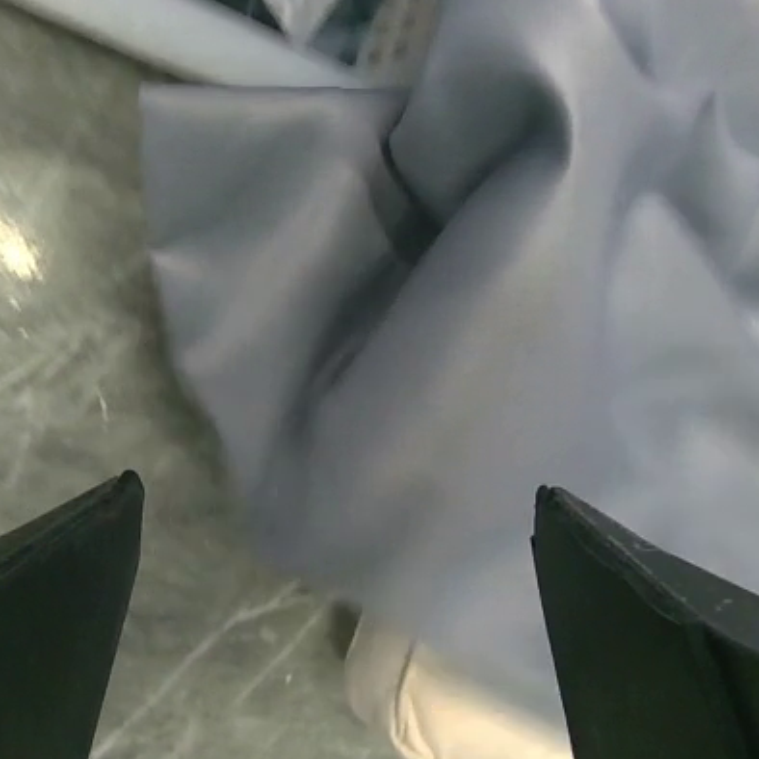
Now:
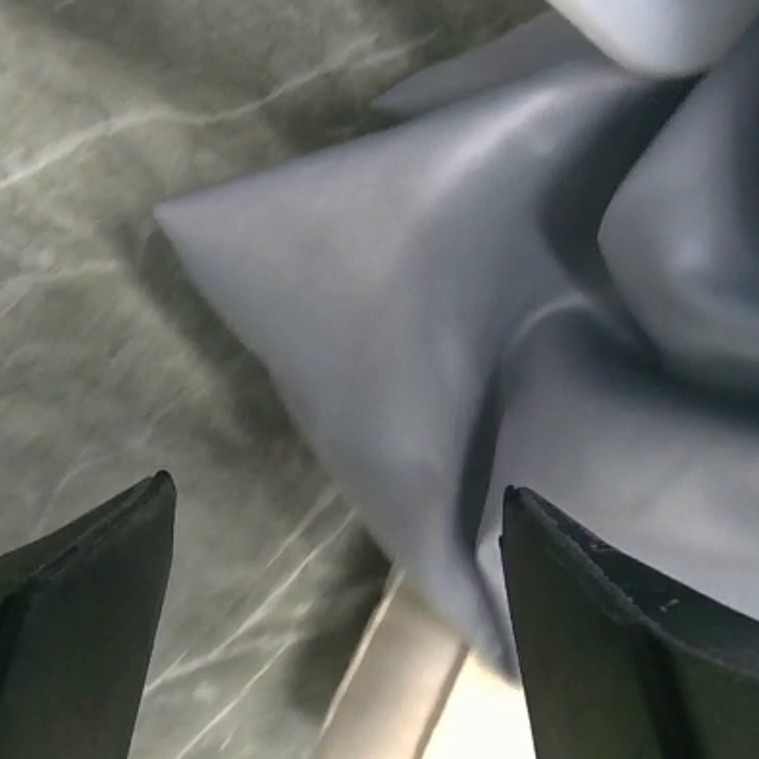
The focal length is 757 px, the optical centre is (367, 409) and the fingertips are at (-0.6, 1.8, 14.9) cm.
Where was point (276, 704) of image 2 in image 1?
[325, 651]
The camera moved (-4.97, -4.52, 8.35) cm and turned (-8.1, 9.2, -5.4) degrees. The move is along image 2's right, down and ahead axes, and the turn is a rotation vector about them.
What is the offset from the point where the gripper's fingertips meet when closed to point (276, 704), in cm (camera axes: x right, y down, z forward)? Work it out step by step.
In image 1: (325, 651)
Lens distortion: small
Corrected for the turn = (325, 651) rotated by (8.1, -9.2, 5.4) degrees = (187, 531)
Shift in y = 531 − 704 = -173 px
Pixels from centre = 531 − 409 = 122 px
Depth = (focal length × move down − pixels from centre × move ahead) ÷ shift = (757 × (-4.52) − 122 × 8.35) ÷ (-173) = (-3421.64 − 1018.7) ÷ (-173) = -4440.34 ÷ (-173) = 25.7 cm
Right of the camera = (x − centre x) × depth ÷ focal length = (276 − 367) × 25.7 ÷ 757 = -3.1 cm
Down from the camera = (y − centre y) × depth ÷ focal length = (704 − 409) × 25.7 ÷ 757 = 10.0 cm
Offset = (right, down, depth) − fingertips = (-3.1, 10.0, 25.7) − (-0.6, 1.8, 14.9) = (-2.5, 8.2, 10.8) cm
Between the fingers? no
